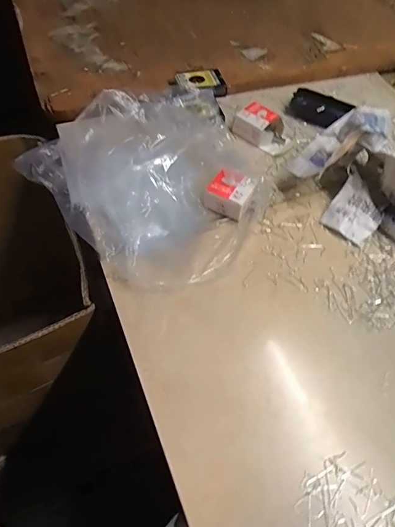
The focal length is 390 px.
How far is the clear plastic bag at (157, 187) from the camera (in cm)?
51.6
